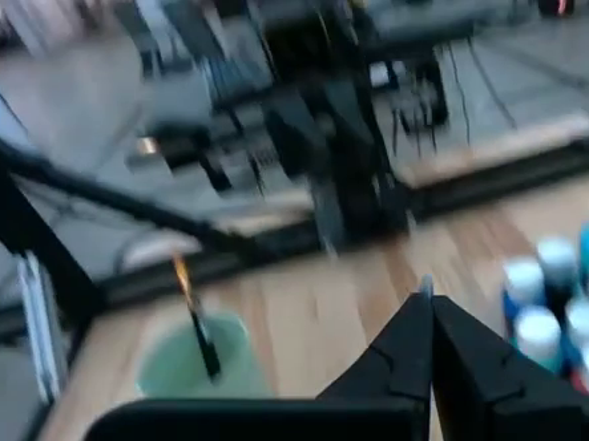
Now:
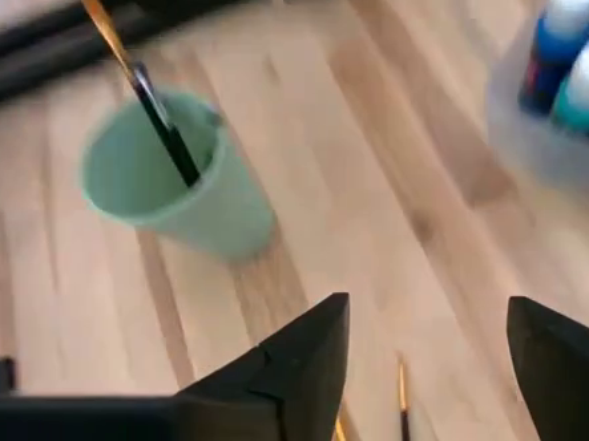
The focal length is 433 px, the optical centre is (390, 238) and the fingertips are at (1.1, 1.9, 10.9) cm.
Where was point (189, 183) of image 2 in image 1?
[211, 376]
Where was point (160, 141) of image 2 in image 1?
[199, 348]
